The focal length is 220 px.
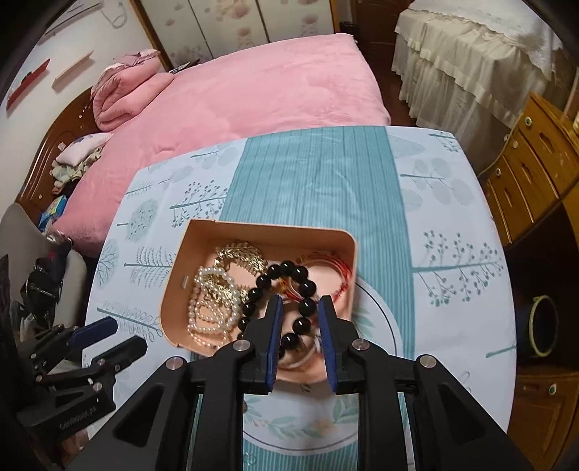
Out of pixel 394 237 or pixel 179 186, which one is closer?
pixel 394 237

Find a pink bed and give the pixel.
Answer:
(235,94)

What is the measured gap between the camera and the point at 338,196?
0.29 metres

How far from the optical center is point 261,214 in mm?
306

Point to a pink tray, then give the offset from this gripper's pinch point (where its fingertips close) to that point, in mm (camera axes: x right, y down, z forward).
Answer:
(253, 232), offset (-53, -55, 127)

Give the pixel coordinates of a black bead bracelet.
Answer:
(308, 288)

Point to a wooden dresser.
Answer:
(536, 174)

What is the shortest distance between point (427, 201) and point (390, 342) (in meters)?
0.19

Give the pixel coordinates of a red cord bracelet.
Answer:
[337, 265]

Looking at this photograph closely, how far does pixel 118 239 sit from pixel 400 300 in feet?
1.72

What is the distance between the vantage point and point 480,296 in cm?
20.0

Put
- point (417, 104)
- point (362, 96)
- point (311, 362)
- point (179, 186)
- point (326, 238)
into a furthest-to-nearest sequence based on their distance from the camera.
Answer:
1. point (417, 104)
2. point (362, 96)
3. point (179, 186)
4. point (326, 238)
5. point (311, 362)

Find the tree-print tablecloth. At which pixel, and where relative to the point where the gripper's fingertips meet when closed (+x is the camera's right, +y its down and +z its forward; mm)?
(434, 225), offset (177, -66, 122)

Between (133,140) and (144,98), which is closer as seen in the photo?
(133,140)

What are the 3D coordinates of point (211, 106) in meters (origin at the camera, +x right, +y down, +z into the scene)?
(-0.407, -0.661, 0.831)

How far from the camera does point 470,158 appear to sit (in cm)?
84.6

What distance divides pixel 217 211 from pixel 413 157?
0.33 m

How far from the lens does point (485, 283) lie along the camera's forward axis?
0.670ft

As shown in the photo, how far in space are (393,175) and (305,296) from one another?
0.22 metres

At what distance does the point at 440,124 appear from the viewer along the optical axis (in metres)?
1.04

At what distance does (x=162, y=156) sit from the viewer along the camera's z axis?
741 mm

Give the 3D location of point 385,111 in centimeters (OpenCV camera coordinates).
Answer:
(31.1, -48.5, 63.6)

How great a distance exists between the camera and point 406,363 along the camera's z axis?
67mm
